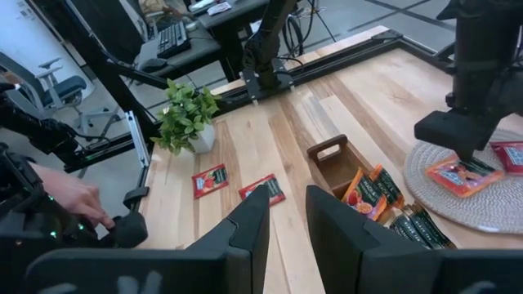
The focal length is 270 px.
[request] Swinging the camera to the right, is the red sachet at (507, 149) lost from view later or earlier than the middle of the current shot?
[reply] later
[request] In the picture, is moving to the red sachet at (507, 149) from the centre a move towards or away from the left edge?
[reply] away from
